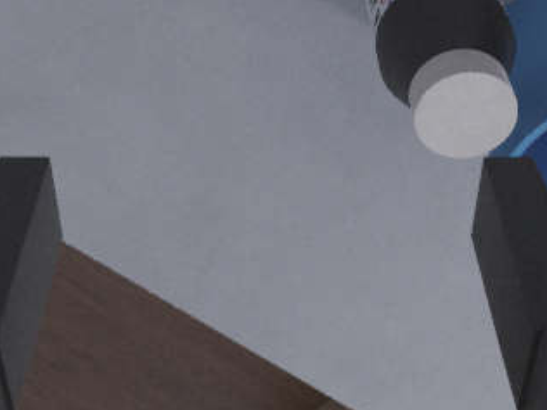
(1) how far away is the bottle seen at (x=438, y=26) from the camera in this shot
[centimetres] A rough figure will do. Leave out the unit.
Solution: 28
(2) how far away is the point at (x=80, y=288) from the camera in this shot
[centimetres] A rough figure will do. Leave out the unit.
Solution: 169
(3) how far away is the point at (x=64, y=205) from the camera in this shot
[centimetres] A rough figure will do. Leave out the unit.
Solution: 44
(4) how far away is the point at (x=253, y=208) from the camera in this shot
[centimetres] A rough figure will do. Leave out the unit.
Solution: 44
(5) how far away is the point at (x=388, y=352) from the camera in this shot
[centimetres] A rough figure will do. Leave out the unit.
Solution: 50
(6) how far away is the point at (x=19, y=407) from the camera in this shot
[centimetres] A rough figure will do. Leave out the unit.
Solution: 189
